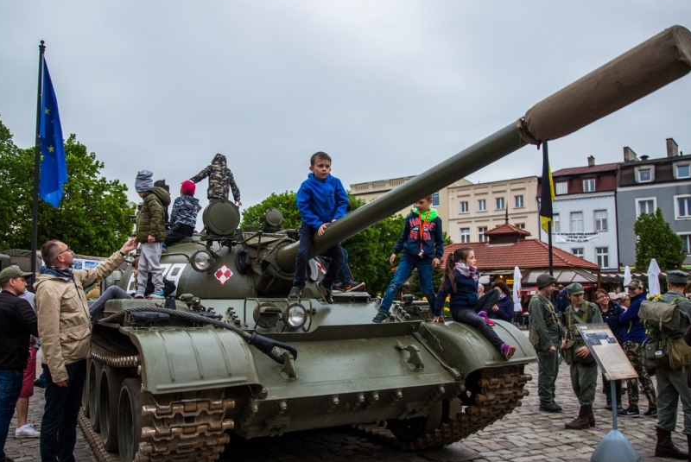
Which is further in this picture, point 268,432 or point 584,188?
point 584,188

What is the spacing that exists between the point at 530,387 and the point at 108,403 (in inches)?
309

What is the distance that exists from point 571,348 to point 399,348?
10.7 ft

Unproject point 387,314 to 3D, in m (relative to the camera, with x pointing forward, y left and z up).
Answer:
(6.24, -0.42, -0.84)

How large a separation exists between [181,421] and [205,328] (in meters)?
0.85

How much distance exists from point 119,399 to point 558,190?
4442cm

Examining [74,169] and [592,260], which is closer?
[74,169]

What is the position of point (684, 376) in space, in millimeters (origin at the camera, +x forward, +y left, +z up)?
(6169, -3319, -1432)

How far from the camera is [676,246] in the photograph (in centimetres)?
3584

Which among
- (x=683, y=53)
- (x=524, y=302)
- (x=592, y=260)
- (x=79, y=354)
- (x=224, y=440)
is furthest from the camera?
(x=592, y=260)

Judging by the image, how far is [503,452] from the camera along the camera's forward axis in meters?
6.62

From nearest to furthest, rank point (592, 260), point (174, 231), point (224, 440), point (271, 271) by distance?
point (224, 440)
point (271, 271)
point (174, 231)
point (592, 260)

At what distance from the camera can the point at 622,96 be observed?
3.35 meters

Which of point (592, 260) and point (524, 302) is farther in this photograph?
point (592, 260)

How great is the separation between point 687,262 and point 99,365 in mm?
41845

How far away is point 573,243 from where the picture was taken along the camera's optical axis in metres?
43.3

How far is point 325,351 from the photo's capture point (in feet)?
18.1

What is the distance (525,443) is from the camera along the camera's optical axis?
7.04m

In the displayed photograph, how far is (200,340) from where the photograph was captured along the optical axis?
15.2 feet

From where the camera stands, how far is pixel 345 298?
655 centimetres

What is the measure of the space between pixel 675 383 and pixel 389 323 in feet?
9.48

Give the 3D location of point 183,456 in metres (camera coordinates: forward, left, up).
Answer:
(4.37, 1.15, -1.61)

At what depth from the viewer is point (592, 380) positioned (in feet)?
25.7
